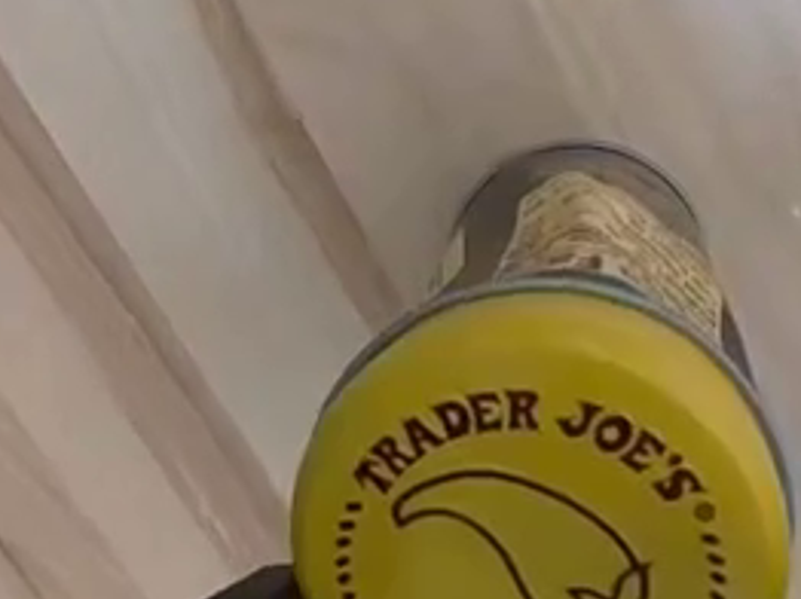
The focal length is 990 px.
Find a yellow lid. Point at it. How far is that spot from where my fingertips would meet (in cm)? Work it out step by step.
Where the fingertips would meet: at (562, 597), depth ≈ 10.9 cm
Yellow lid: at (542, 505), depth ≈ 9.1 cm
Forward = object depth - fingertip depth = 9.1 - 10.9 = -1.8 cm
Right of the fingertips ≈ -0.4 cm
Down from the fingertips ≈ -1.1 cm
Distance = √(forward² + right² + down²) = √((-1.8)² + (-0.4)² + (-1.1)²) = 2.1 cm
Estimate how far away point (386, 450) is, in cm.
9.1
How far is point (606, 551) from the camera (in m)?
0.092
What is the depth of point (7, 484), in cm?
23.2
